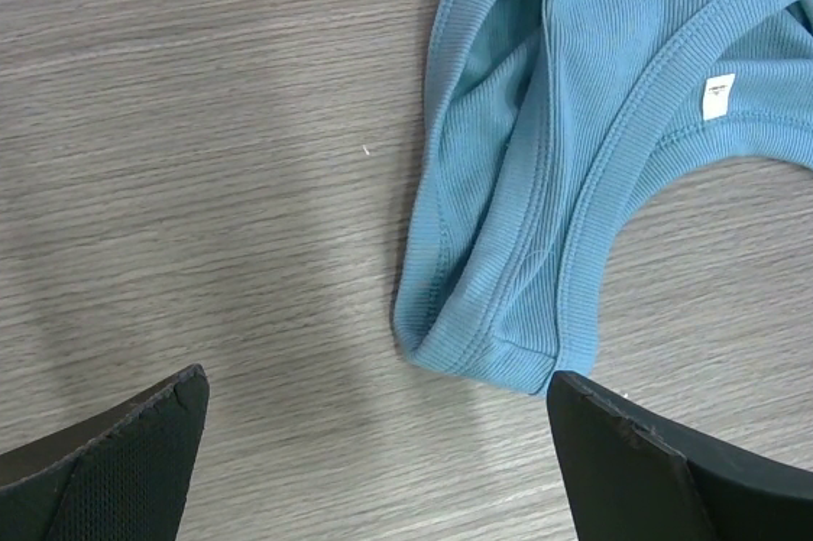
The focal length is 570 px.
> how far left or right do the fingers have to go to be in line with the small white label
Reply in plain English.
Close to 13.0 centimeters right.
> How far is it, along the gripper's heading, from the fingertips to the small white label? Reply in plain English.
That'd be 12.6 centimeters.
